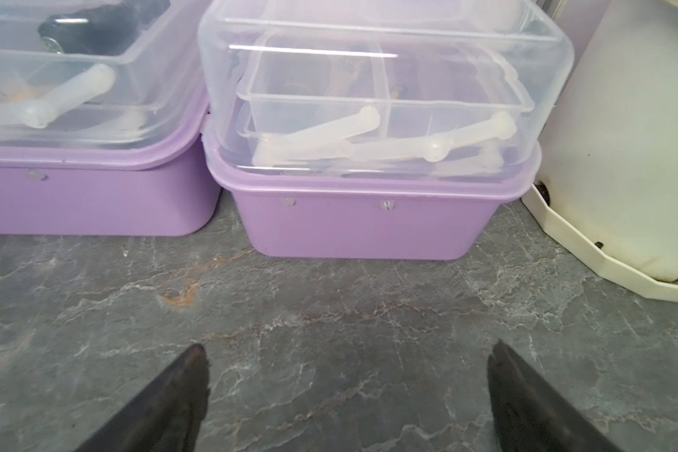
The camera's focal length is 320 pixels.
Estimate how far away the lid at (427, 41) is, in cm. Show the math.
Real span ≈ 14.1 cm
Edge pixels: (199, 34), (571, 47)
Span in the image = √((571 - 199)² + (47 - 34)²) = 372 px
Depth = focal length · real span / span in the image = 320 · 14.1 / 372 = 12.1 cm
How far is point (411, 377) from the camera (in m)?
0.16
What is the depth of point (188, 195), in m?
0.18
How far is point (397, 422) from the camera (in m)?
0.15
